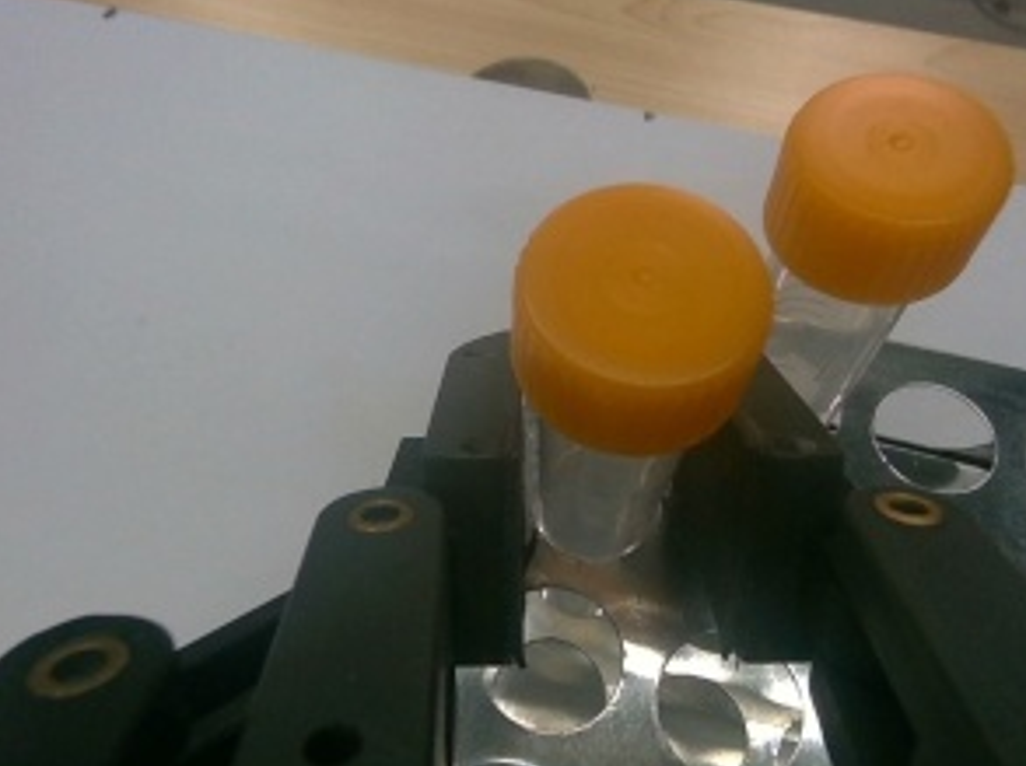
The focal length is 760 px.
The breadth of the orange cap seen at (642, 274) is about 19 mm.
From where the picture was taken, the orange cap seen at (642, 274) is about 59 mm away.
